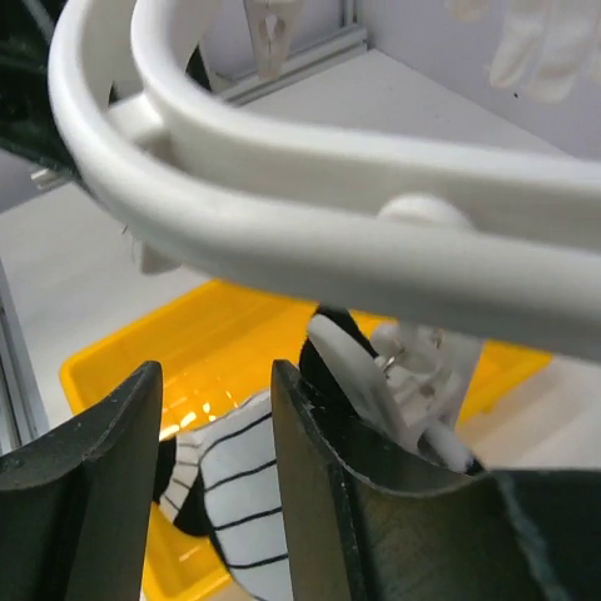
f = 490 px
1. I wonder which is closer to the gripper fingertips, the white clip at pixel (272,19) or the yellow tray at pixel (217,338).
The white clip
